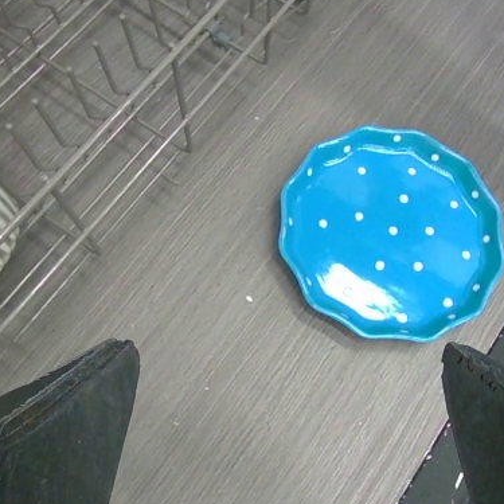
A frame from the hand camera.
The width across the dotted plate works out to 0.192 m.
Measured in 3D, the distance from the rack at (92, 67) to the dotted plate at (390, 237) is 0.311 m.
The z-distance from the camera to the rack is 0.478 m.
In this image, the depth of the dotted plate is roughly 0.457 m.
